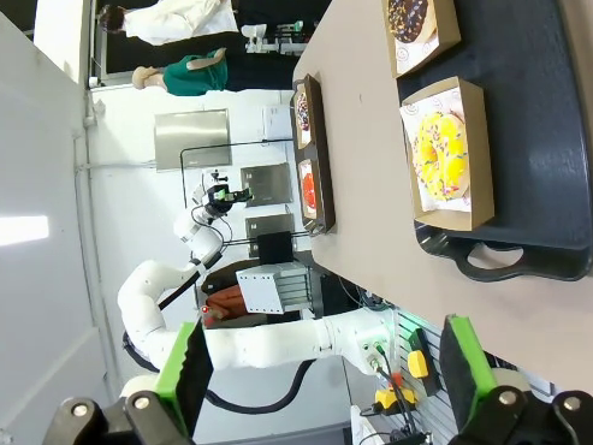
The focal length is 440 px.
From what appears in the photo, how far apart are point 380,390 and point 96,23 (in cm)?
448.8

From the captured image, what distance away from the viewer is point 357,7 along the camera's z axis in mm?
687

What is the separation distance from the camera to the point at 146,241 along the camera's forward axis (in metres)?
4.245

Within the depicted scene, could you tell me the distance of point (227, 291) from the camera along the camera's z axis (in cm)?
414.8

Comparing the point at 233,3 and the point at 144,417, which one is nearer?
the point at 144,417

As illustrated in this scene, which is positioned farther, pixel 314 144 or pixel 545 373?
pixel 314 144

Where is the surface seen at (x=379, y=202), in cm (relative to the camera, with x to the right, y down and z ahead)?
(13.7, -3.2, 71.1)

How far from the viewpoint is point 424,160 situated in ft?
1.511

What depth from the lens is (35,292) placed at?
269.3cm

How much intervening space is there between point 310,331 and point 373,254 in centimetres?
42.4

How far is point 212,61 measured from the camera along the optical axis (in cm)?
276.6

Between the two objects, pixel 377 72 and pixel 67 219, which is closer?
pixel 377 72

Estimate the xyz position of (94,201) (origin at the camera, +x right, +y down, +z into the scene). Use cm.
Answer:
(-206.1, -20.0, 412.0)

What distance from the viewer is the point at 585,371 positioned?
0.285 metres

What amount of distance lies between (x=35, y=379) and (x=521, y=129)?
10.166 ft

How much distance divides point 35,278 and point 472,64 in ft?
10.354

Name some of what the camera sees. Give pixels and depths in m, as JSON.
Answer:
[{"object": "chocolate donut", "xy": [410, 0], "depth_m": 0.433}, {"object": "yellow donut", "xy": [445, 158], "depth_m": 0.416}]

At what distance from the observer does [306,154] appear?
1095 mm
